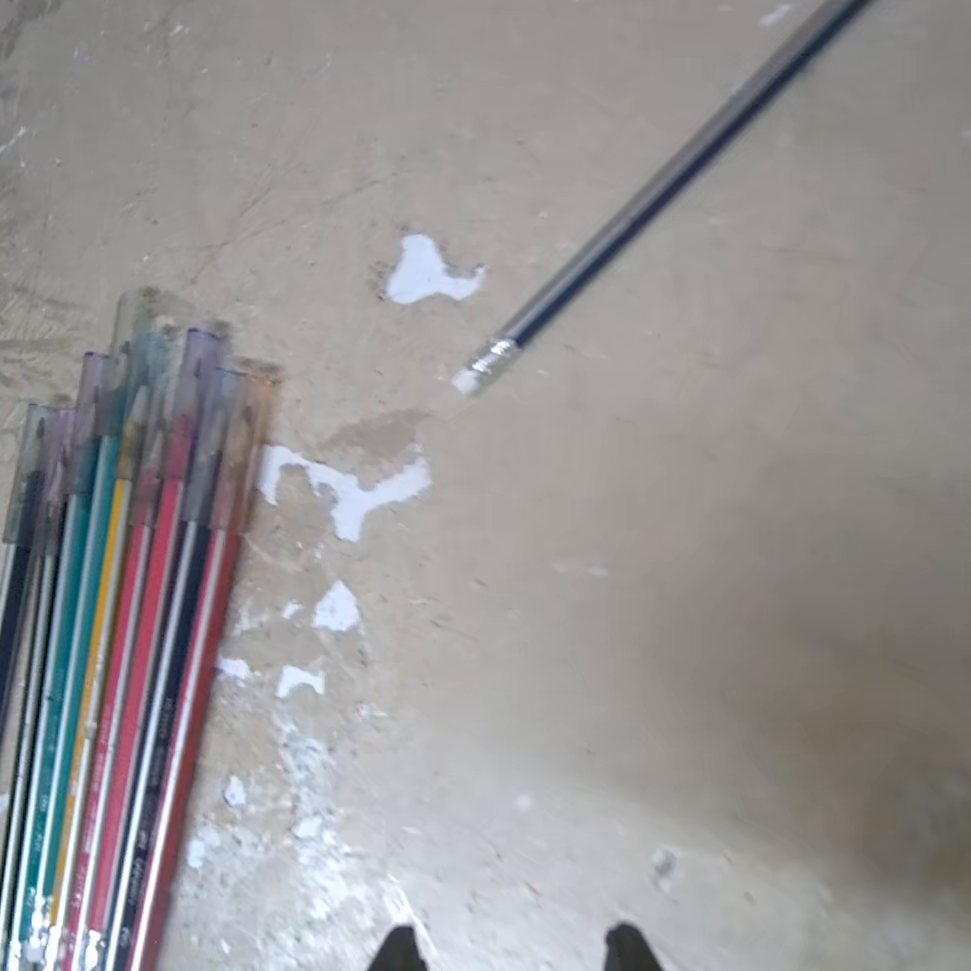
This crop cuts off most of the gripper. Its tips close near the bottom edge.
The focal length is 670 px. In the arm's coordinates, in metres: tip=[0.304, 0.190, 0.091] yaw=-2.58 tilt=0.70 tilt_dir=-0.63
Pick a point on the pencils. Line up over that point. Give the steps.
Pencils: at (101, 714)
Where the gripper would land: (605, 858)
Gap right in the image ≈ -0.159 m
Gap up in the image ≈ 0.031 m
Image right, in the arm's axes = (cos(yaw), sin(yaw)) = (cos(-2.58), sin(-2.58)) = (-0.846, -0.533)
Image up, in the arm's axes = (-sin(yaw), cos(yaw)) = (0.533, -0.846)
Move = gap right · image right + gap up · image up = -0.159 · (-0.846, -0.533) + 0.031 · (0.533, -0.846) = (0.151, 0.059) m
Target = tip + move = (0.304, 0.190) + (0.151, 0.059) = (0.455, 0.249) m
Distance to move = √(0.151² + 0.059²) = 0.162 m
Lined up before moving (within 0.02 m)? 0.162 ≥ 0.02, so no
